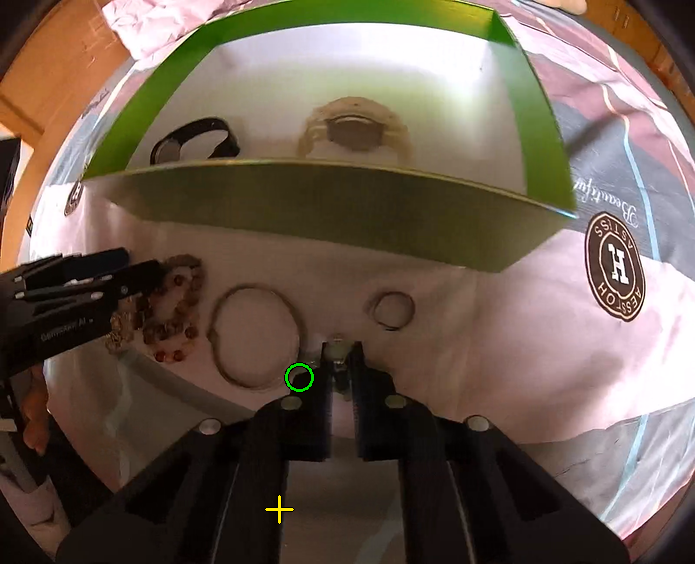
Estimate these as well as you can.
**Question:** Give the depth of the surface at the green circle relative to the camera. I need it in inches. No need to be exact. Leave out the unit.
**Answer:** 4

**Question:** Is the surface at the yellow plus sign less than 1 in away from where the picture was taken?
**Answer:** no

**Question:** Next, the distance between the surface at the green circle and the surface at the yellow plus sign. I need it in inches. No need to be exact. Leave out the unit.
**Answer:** 2

